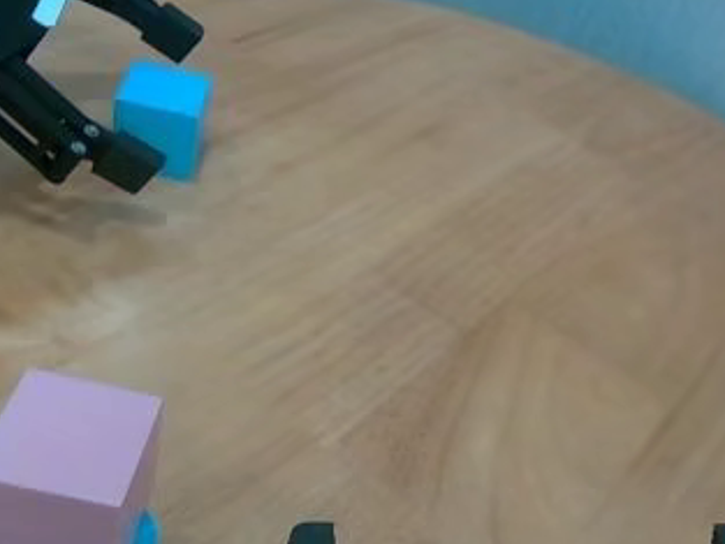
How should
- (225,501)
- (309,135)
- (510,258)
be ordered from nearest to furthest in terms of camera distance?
(225,501) < (510,258) < (309,135)

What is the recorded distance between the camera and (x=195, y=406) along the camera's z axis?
0.937 feet

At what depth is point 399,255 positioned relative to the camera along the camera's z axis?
1.187 ft

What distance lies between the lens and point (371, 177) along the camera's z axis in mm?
399

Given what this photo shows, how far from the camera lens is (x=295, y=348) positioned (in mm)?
313

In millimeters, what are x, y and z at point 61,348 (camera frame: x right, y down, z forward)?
(-92, 24, 293)

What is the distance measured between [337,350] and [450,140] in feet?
0.518

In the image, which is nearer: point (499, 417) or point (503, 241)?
point (499, 417)

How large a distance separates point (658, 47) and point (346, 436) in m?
0.384

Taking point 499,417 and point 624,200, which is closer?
point 499,417

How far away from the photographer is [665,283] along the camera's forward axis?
0.387m

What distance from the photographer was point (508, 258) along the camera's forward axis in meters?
0.376

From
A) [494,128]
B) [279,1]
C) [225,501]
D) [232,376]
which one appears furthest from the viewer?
[279,1]

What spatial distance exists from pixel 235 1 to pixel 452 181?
16.6 cm

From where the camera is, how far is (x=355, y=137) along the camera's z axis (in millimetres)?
418

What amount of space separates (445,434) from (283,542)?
0.068 metres

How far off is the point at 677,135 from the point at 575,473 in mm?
266

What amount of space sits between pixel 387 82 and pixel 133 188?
17.3 cm

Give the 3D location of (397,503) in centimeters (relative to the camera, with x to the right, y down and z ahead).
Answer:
(1.1, 7.0, 27.3)

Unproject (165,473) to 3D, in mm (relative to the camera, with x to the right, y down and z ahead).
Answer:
(-55, 58, 265)

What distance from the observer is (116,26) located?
444 millimetres

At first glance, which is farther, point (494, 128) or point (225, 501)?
point (494, 128)

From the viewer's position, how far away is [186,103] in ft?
1.160
